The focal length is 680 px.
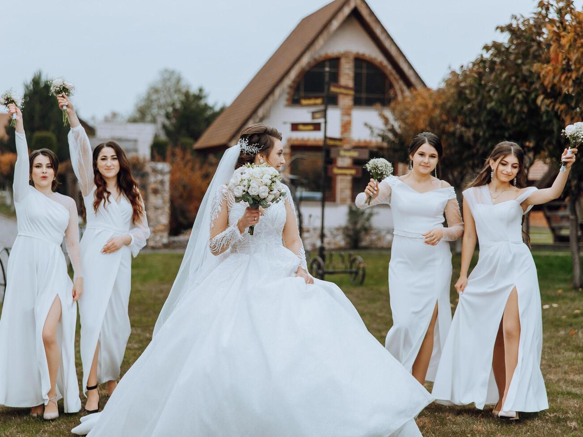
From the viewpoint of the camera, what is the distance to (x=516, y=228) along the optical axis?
5511 mm

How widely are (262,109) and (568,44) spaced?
1260cm

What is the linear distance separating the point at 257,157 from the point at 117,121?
49102 millimetres

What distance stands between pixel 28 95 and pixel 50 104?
104 centimetres

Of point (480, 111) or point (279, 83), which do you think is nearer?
point (480, 111)

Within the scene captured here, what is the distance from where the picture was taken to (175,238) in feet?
68.7

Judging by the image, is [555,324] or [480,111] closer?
[555,324]

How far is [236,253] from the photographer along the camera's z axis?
4.55 metres

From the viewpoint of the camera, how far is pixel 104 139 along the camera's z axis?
30043 millimetres

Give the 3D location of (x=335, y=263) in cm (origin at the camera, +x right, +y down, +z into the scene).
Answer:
(119, 121, 1839)

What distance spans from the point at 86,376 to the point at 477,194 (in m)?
3.52

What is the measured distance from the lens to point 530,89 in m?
11.9

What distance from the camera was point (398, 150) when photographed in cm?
1968

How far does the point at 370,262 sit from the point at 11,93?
44.4ft

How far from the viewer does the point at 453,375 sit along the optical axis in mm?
5464

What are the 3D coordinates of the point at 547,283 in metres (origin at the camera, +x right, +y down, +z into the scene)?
(5.13, 1.31, 13.75)

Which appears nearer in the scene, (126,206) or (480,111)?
(126,206)

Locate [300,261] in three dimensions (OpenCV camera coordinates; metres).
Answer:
(0.06, 0.29, 4.59)

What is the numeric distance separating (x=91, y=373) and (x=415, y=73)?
60.7 feet

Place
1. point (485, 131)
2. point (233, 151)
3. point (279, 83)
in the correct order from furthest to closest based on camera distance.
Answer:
point (279, 83)
point (485, 131)
point (233, 151)

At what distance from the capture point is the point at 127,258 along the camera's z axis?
578 cm

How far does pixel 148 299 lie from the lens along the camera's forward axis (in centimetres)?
1188

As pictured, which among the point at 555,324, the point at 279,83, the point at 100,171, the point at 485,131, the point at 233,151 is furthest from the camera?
the point at 279,83
